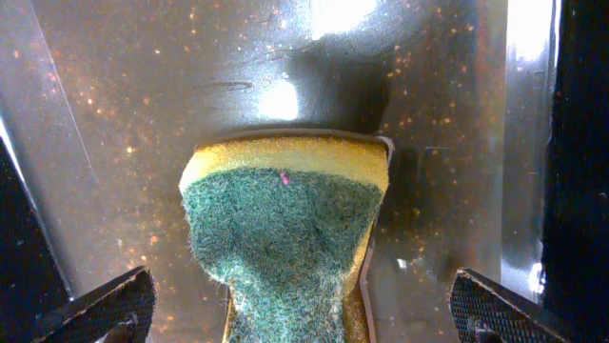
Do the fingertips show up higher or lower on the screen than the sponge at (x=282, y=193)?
lower
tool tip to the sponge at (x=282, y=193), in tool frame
left 0.005 m / up 0.032 m / back 0.002 m
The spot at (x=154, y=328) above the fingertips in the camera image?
no
